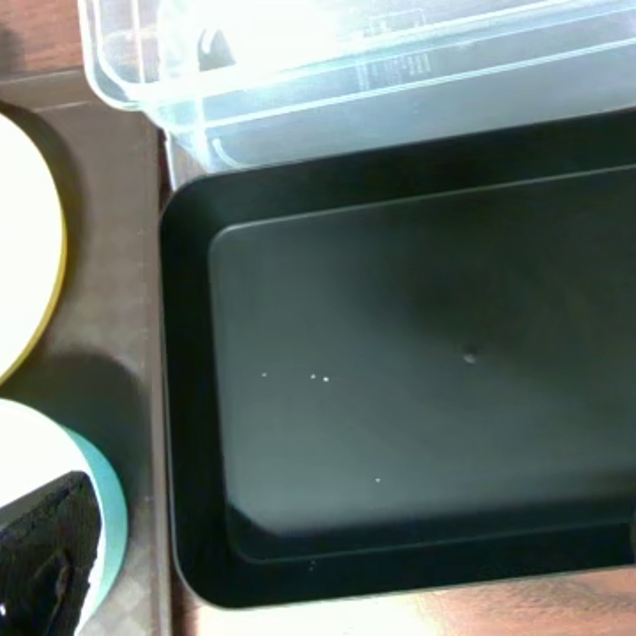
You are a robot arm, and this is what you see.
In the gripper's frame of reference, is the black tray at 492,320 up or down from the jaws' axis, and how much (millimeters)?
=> Shift 47 millimeters down.
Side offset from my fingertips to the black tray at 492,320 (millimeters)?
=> Approximately 63 millimeters right.
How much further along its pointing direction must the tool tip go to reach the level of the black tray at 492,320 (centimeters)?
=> Around 18.0 centimeters forward.
